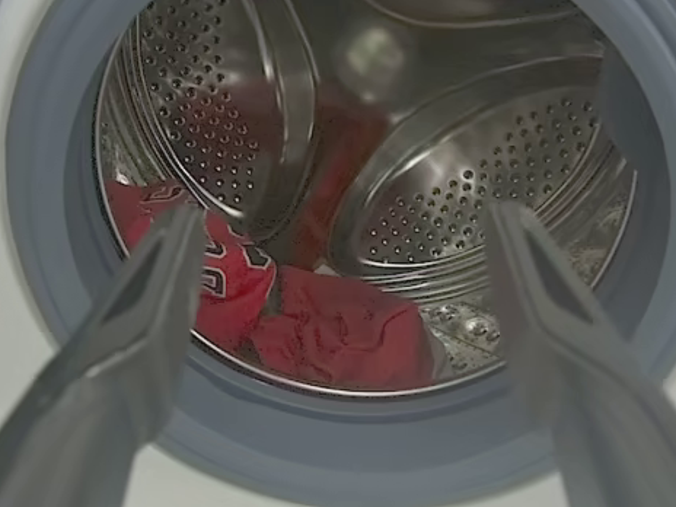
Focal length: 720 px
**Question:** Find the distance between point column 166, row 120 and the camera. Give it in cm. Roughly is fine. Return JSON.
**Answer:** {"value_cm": 75}

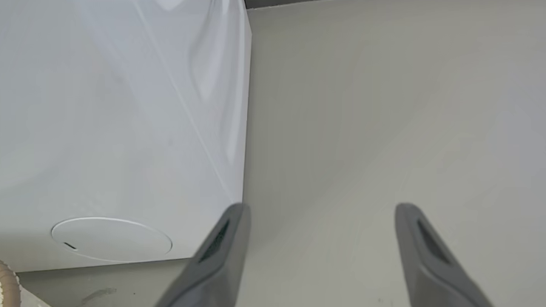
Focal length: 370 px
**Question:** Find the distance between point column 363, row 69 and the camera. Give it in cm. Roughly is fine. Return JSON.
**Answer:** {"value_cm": 66}

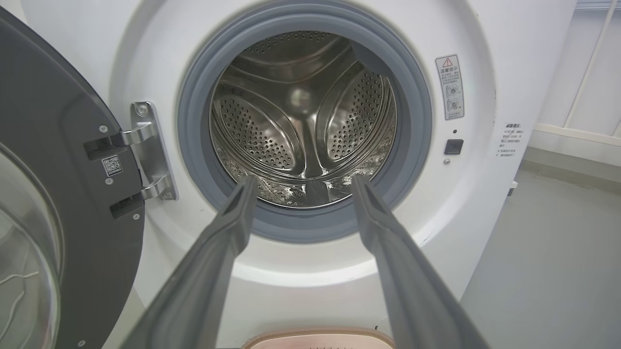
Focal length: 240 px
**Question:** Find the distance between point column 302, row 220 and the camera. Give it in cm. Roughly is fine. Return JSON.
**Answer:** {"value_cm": 43}

